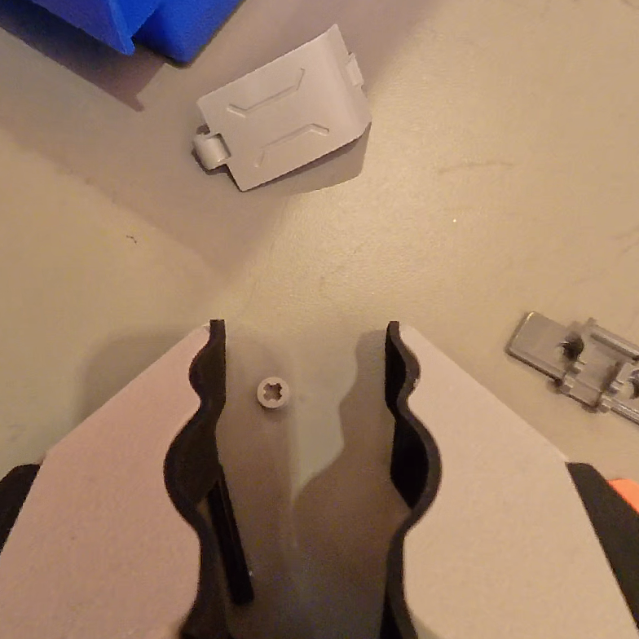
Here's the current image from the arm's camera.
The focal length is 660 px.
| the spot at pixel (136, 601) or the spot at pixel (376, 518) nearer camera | spot at pixel (136, 601) |
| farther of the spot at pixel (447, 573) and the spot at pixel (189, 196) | spot at pixel (189, 196) |
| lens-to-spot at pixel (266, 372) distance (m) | 0.157 |
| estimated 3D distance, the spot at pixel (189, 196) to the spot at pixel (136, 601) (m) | 0.124 |
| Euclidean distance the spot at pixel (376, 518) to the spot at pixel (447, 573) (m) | 0.070 |
